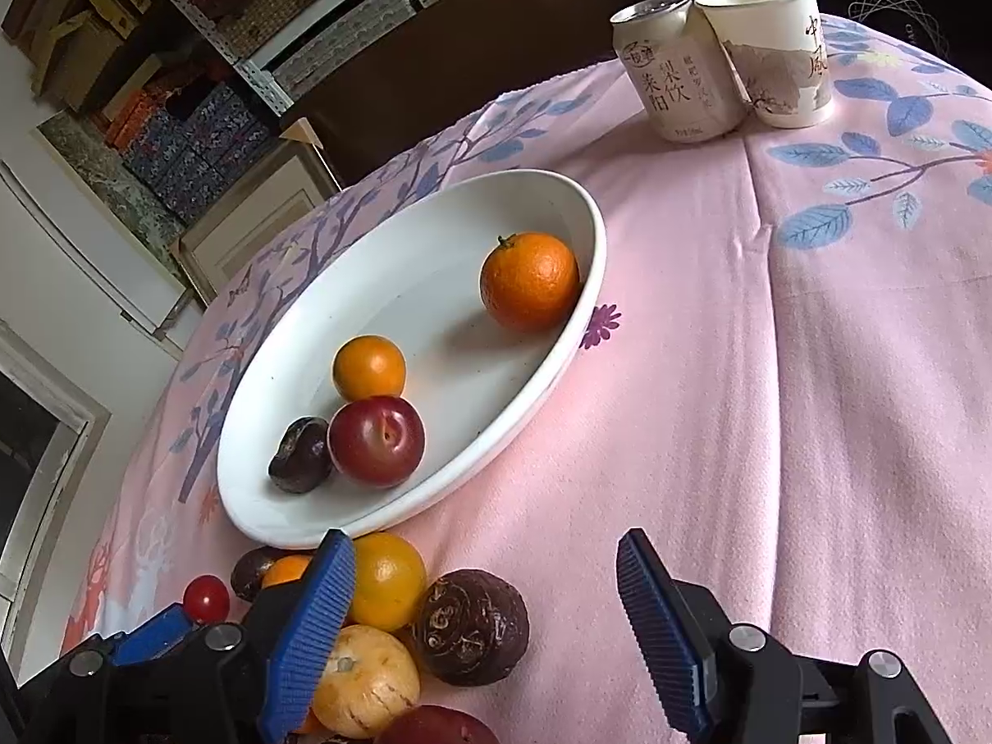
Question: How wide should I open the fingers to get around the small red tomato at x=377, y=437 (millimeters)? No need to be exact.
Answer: About 40 mm

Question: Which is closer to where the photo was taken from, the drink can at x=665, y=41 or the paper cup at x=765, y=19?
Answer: The paper cup

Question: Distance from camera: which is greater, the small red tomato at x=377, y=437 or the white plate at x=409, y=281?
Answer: The white plate

